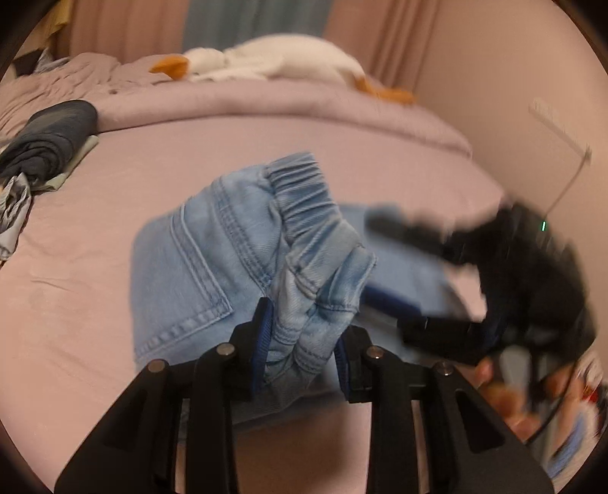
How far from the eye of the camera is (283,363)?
10.5 cm

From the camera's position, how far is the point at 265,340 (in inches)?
3.58

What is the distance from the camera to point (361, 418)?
0.129 metres

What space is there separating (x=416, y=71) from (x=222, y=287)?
5.789 feet

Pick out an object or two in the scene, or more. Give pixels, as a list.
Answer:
- bed (76, 304)

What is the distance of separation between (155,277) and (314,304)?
12.2cm

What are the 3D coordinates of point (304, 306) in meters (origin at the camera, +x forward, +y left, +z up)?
(0.106, 0.000, -0.026)

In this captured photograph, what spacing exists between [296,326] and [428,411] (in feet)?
0.222

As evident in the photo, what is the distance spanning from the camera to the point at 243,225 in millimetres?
135

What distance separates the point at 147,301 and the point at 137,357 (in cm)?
4.2

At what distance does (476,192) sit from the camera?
469 millimetres

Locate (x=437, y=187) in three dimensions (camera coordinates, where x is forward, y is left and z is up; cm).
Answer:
(40.3, -26.5, 12.4)

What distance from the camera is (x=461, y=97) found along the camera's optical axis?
0.911 metres

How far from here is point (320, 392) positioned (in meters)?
0.132

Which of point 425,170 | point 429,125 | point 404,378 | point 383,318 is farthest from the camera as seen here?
point 429,125

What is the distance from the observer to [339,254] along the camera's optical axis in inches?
4.38

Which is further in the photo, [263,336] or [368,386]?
[263,336]
